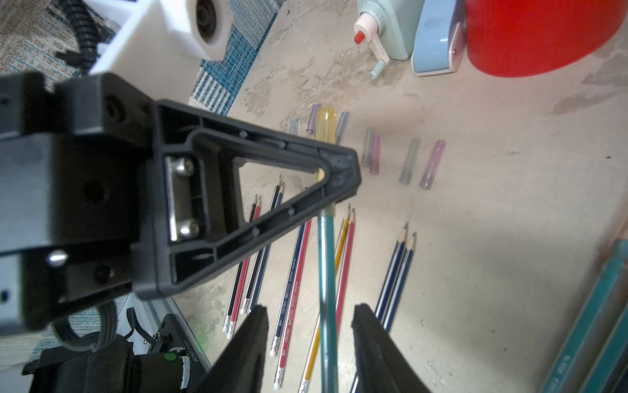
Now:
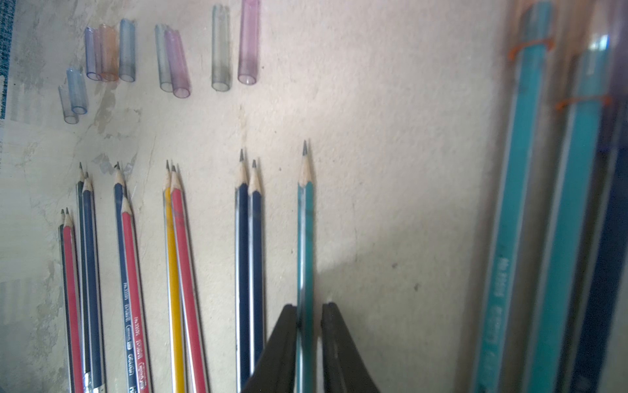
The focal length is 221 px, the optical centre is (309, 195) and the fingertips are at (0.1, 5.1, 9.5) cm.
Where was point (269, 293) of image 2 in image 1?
[400, 309]
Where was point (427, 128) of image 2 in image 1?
[538, 267]
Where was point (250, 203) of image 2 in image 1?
[406, 254]
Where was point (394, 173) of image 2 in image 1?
[508, 282]
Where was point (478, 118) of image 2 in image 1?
[574, 277]
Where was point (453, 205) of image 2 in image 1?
[543, 316]
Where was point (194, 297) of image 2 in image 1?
[343, 288]
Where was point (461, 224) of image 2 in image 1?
[546, 328]
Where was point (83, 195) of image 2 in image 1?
[278, 195]
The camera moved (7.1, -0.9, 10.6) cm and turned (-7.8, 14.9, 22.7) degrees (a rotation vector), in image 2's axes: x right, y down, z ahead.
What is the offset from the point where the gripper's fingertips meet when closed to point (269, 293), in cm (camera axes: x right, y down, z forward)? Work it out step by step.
Match in image 1: (400, 309)
Lens distortion: small
With the camera's turn undone = (400, 309) rotated by (7.8, -14.9, -22.7) degrees = (363, 239)
Parallax in x = 363 − 269 = 94 px
Pixels from centre = 363 − 309 = 54 px
Depth = (focal length × move right − pixels from centre × move ahead) / parallax = (221 × 7.1 − 54 × 10.6) / 94 = (1569.1 − 572.4) / 94 = 996.7 / 94 = 10.6 cm
Right of the camera ≈ -1.9 cm
Down from the camera ≈ 4.4 cm
From the fingertips = (right, down, depth) − fingertips = (-1.9, 4.4, 10.6) − (0.1, 5.1, 9.5) = (-2.0, -0.7, 1.1) cm
Between the fingers? maybe
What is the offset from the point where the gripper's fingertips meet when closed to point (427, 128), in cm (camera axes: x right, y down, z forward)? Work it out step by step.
Match in image 1: (538, 267)
Lens distortion: small, but non-square pixels can throw off triangulation
Depth ≈ 8.6 cm
Right of the camera ≈ 4.6 cm
Down from the camera ≈ -2.4 cm
From the fingertips = (right, down, depth) − fingertips = (4.6, -2.4, 8.6) − (0.1, 5.1, 9.5) = (4.5, -7.5, -0.9) cm
Between the fingers? no
